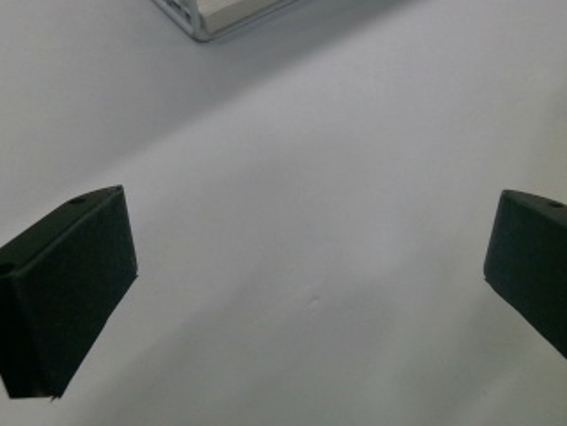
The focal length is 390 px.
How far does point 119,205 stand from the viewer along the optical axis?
0.290 feet

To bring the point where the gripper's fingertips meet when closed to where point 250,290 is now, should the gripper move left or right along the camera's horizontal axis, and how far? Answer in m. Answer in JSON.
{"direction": "left", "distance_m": 0.021}

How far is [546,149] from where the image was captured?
5.97 inches

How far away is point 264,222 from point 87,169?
0.081 m

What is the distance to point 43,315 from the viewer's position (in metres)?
0.064

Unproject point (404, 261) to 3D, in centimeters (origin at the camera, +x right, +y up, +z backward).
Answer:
(4.1, -1.7, -13.1)

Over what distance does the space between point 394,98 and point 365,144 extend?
31 millimetres

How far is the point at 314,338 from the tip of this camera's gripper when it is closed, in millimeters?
38

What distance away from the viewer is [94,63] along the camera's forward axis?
200mm

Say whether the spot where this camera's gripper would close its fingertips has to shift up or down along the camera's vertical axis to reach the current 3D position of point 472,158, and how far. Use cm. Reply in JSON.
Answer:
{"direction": "up", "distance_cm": 2.3}

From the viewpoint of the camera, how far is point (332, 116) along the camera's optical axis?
16.8cm

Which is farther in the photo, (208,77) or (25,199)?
(208,77)

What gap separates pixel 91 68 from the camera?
0.198 metres

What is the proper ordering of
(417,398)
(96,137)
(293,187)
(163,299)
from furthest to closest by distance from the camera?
1. (96,137)
2. (293,187)
3. (163,299)
4. (417,398)

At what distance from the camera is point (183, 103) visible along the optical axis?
0.179 meters

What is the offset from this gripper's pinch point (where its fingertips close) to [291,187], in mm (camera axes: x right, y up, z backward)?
(-7, 12, -38)

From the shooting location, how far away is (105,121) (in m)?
0.177

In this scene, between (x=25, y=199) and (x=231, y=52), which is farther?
(x=231, y=52)

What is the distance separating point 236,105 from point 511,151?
117 mm

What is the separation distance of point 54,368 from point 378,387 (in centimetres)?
8.4

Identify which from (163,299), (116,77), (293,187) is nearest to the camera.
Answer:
(163,299)

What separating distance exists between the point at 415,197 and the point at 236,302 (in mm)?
76

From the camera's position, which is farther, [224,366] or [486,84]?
[486,84]

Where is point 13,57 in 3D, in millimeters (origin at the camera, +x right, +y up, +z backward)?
(-147, 84, -208)

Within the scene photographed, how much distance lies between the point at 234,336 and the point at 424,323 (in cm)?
5.9

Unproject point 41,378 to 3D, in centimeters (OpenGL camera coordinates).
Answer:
(-4.1, -2.8, -6.4)

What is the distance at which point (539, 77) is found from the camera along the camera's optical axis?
0.173 metres
